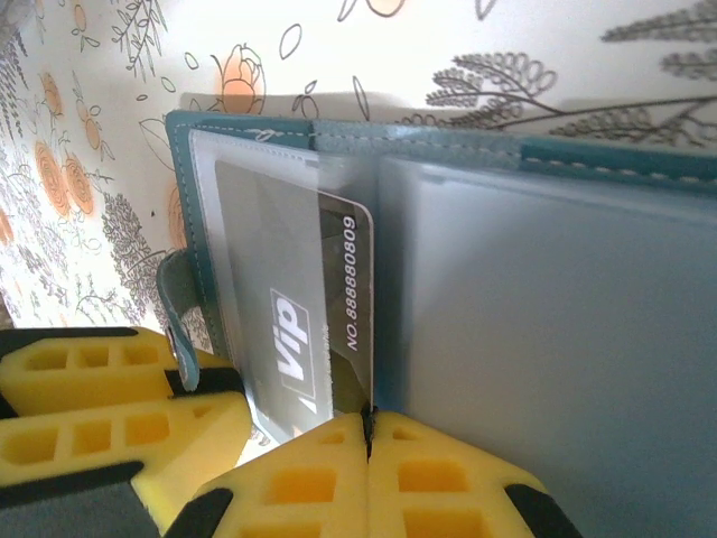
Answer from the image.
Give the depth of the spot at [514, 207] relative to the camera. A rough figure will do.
about 6 cm
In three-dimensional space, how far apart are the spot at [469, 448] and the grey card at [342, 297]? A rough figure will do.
about 4 cm
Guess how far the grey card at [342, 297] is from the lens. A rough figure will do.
about 9 cm
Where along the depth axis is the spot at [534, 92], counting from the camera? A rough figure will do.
about 6 cm
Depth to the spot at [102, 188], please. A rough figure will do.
about 19 cm
